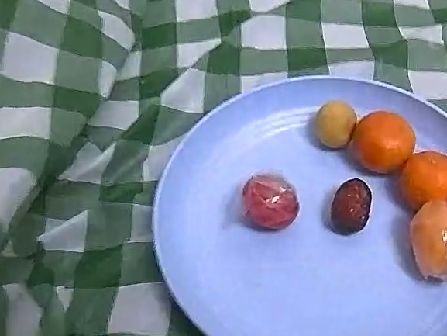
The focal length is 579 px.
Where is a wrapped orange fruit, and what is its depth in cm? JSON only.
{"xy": [440, 239], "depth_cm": 27.9}
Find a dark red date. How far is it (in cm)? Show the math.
Pixel: (351, 206)
Opposite edges: (346, 234), (354, 179)
Apparent size = sqrt((354 - 346)**2 + (234 - 179)**2) = 56 px
Actual size ~ 3.1 cm
Distance = focal length * actual size / apparent size = 579 * 3.1 / 56 = 32.1 cm
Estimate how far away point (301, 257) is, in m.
0.31
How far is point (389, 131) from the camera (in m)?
0.32
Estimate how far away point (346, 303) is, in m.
0.29
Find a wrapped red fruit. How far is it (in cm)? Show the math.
Pixel: (270, 201)
Opposite edges: (240, 202), (299, 202)
Apparent size = 299 - 240 = 59 px
Actual size ~ 3.2 cm
Distance = focal length * actual size / apparent size = 579 * 3.2 / 59 = 31.4 cm
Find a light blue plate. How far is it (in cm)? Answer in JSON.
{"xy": [268, 327], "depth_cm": 29.2}
